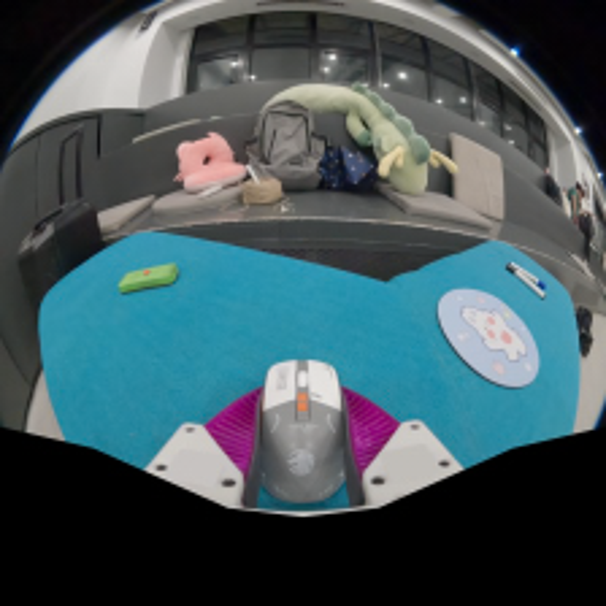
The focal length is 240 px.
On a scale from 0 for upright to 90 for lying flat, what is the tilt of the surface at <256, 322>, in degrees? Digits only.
90
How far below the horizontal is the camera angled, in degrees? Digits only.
37
